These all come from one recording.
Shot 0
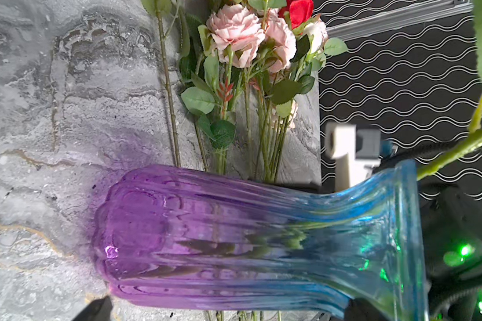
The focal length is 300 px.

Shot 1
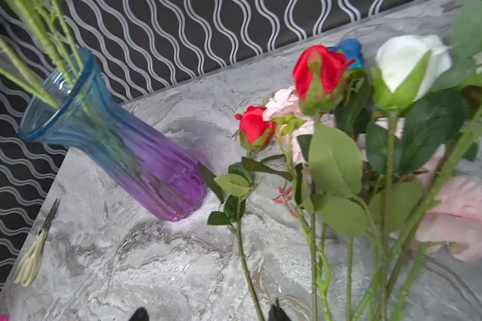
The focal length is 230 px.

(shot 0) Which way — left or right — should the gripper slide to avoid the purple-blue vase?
right

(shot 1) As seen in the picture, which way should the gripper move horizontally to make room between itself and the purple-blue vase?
right

